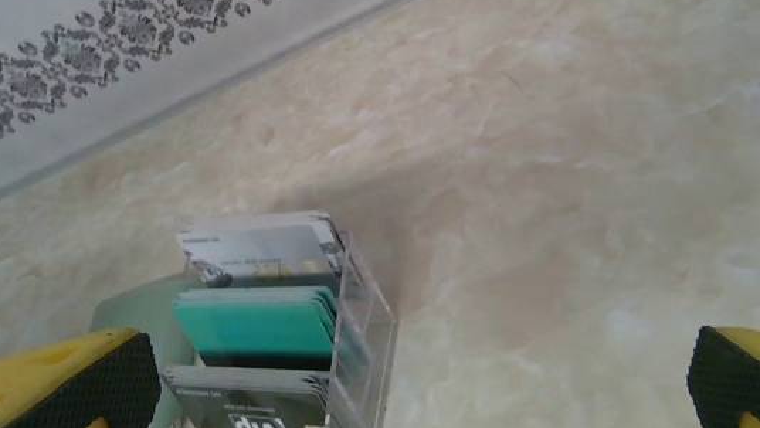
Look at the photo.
Vertical direction only, in the image: which way is the holder seen at (358, 367) from the silvery card seen at (258, 245), up or down?
A) up
B) down
B)
To come in line with the gripper, should the silvery card seen at (258, 245) be moved right or left in this photo?
A) right
B) left
A)
Would a 10 inches forward shift leave the gripper's fingertips short of the silvery card seen at (258, 245)?
A) No
B) Yes
A)
Horizontally in the frame, is the hand to the right or left of the holder seen at (358, 367)?
A) left
B) right
B)
